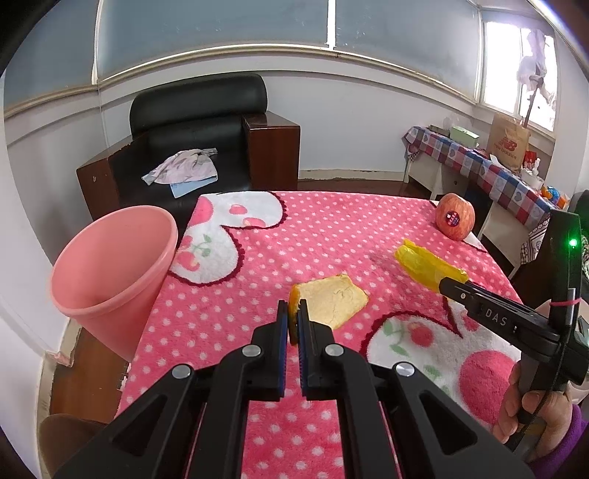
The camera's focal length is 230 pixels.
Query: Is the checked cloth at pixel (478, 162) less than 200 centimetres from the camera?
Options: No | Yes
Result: Yes
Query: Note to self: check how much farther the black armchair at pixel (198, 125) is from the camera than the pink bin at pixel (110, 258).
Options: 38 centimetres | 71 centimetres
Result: 71 centimetres
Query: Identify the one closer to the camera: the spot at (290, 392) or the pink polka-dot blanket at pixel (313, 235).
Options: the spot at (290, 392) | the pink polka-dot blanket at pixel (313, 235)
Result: the spot at (290, 392)
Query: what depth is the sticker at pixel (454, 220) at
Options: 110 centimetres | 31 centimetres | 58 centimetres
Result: 31 centimetres
